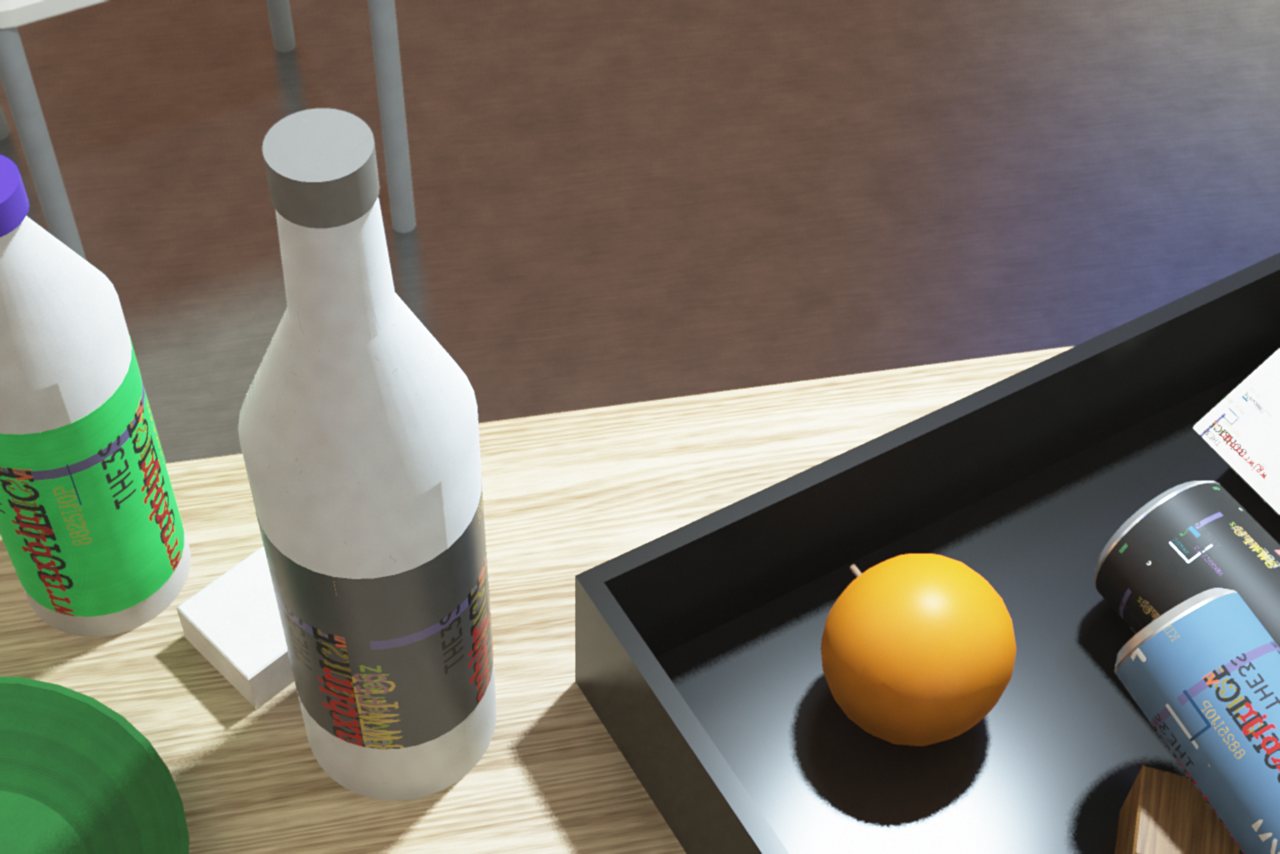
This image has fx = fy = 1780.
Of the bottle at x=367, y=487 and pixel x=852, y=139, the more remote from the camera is pixel x=852, y=139.
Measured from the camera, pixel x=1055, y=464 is 0.8 meters away.
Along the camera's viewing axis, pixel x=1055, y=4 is 2.4 meters out.
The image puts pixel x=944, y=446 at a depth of 0.7 meters.
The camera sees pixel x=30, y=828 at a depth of 0.7 meters.
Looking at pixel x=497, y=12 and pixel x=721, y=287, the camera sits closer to pixel x=721, y=287.
